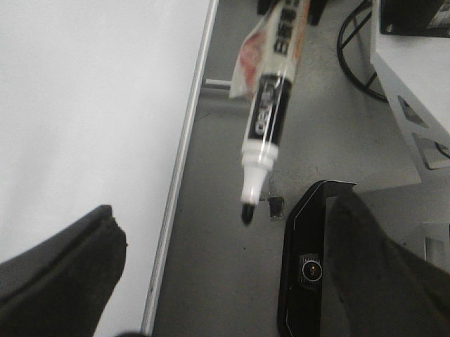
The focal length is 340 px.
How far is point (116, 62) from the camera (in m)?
0.403
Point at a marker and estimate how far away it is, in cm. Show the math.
Location: (286, 21)
Edges: (251, 107), (285, 113)
Size in pixels = √((285 − 251)² + (113 − 107)²) = 35 px
Physical size ≈ 1.4 cm
Depth = focal length × physical size ÷ size in pixels = 340 × 1.4 ÷ 35 = 13.6 cm
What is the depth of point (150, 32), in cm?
45.0
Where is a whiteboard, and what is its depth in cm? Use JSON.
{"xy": [97, 73], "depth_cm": 38.3}
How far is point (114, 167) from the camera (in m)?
0.392
